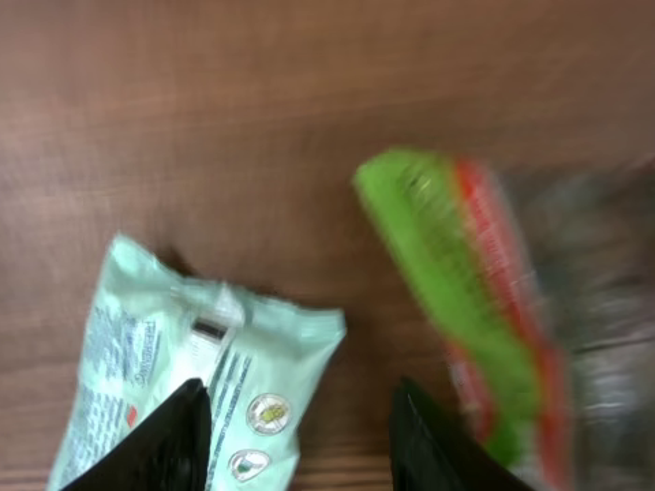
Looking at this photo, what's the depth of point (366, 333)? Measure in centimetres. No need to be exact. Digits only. 16
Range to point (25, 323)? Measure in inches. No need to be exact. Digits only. 6
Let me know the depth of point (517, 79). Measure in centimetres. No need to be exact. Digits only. 16
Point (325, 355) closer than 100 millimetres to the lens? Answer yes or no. no
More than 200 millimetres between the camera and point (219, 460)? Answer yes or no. no
